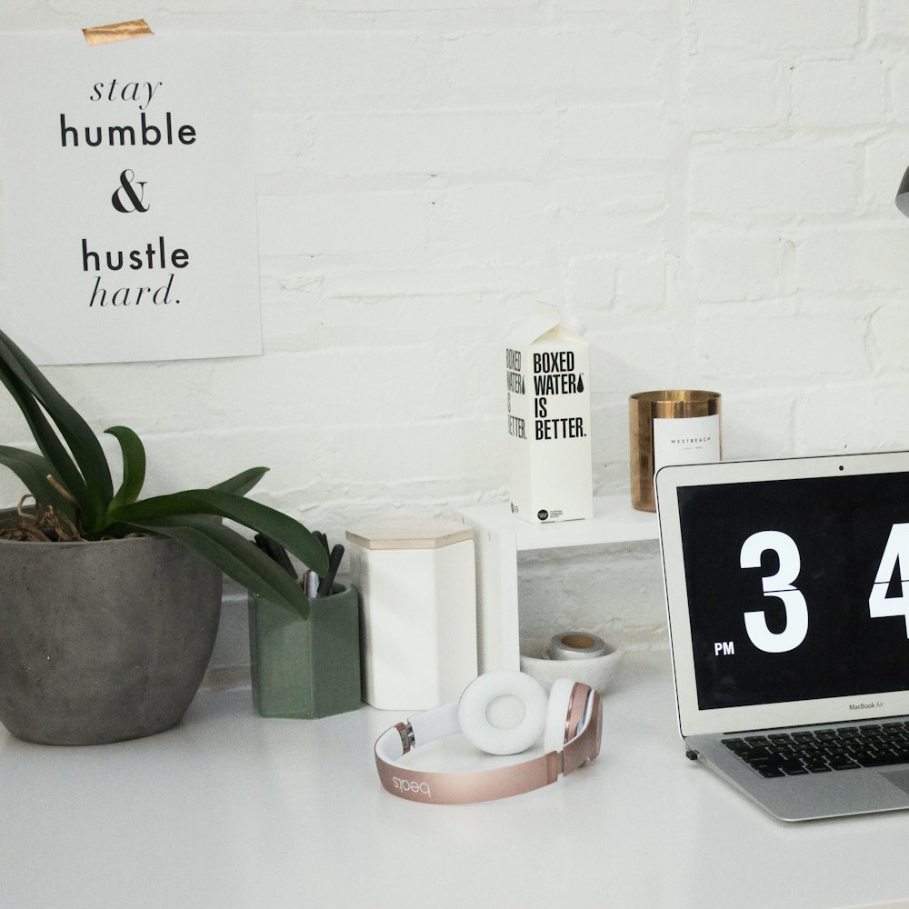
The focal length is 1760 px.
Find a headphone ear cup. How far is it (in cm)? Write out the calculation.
Position in the image: (503, 712)
Edges: (458, 721), (547, 702)
Size in the image = √((547 - 458)² + (721 - 702)²) = 91 px
Real size ≈ 7.3 cm
Distance from the camera = focal length × real size / size in the image = 1760 × 7.3 / 91 = 141.2 cm
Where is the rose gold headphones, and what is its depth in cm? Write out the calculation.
Position in the image: (497, 732)
Edges: (377, 768), (601, 712)
Size in the image = √((601 - 377)² + (768 - 712)²) = 231 px
Real size ≈ 18.1 cm
Distance from the camera = focal length × real size / size in the image = 1760 × 18.1 / 231 = 137.9 cm
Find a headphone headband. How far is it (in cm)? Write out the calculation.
Position in the image: (494, 777)
Edges: (379, 772), (599, 739)
Size in the image = √((599 - 379)² + (772 - 739)²) = 222 px
Real size ≈ 17.0 cm
Distance from the camera = focal length × real size / size in the image = 1760 × 17.0 / 222 = 134.8 cm
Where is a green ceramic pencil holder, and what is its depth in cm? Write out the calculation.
Position in the image: (305, 656)
Edges: (279, 715), (338, 584)
Size in the image = √((338 - 279)² + (715 - 584)²) = 144 px
Real size ≈ 12.4 cm
Distance from the camera = focal length × real size / size in the image = 1760 × 12.4 / 144 = 151.6 cm
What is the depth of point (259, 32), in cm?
157.0
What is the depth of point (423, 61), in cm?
160.3
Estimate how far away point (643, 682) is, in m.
1.613
